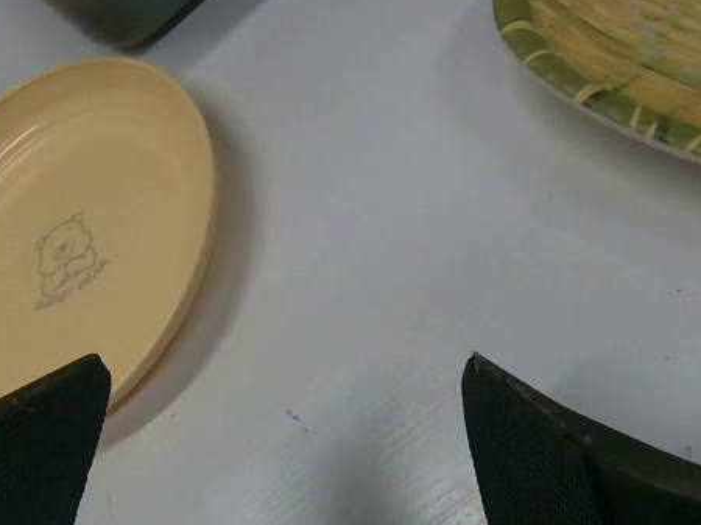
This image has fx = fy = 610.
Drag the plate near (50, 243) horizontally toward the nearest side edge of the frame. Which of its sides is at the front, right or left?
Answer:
left
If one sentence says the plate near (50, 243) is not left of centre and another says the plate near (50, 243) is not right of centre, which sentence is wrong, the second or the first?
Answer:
the first
